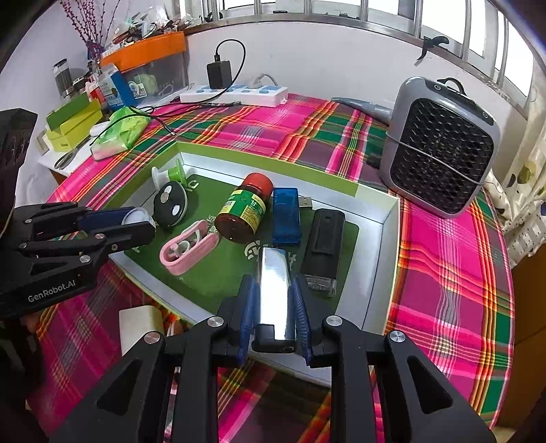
(1) Please report the distance between the lens and the spot at (179, 77).
Solution: 0.503 m, roughly.
(2) Estimate the camera's range to the spot at (386, 183).
Solution: About 0.197 m.
(3) What's the distance to the spot at (284, 81) from the camera position?
Solution: Roughly 0.478 m from the viewpoint.
(4) Tell me the distance from the viewpoint to the spot at (171, 73).
Solution: Looks like 0.462 m.
(5) What distance is the spot at (327, 286) from the camera at?
Solution: Maybe 0.128 m.
(6) How much distance separates the camera from the spot at (109, 141)?
Solution: It's 0.254 m away.
